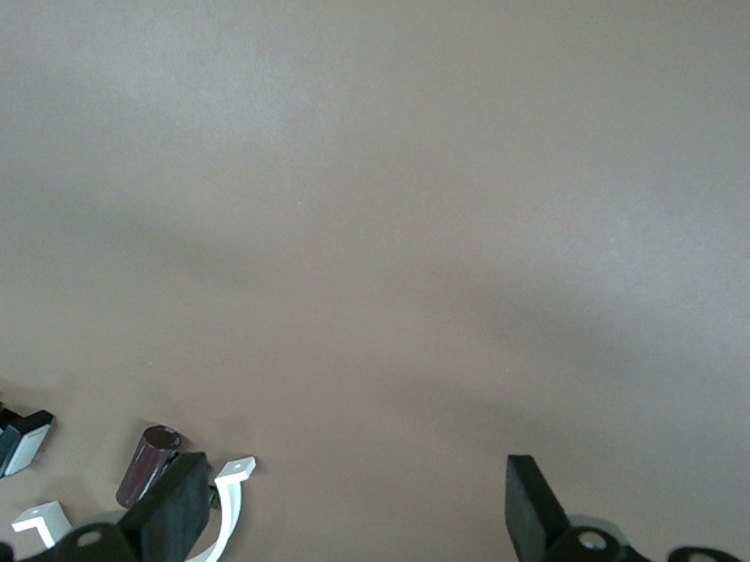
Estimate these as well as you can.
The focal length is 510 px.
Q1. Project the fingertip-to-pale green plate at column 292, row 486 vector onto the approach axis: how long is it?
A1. I don't see any pale green plate in this image.

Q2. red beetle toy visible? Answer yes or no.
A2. No.

Q3. Is there a dark cylinder in view? Answer yes or no.
A3. Yes.

